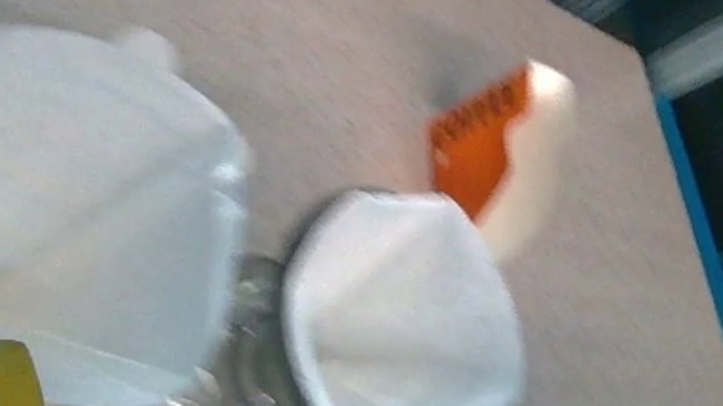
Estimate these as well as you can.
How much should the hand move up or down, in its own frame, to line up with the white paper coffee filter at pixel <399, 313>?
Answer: Down 13.3 centimeters.
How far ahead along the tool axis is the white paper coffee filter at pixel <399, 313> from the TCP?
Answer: About 16.0 centimeters.
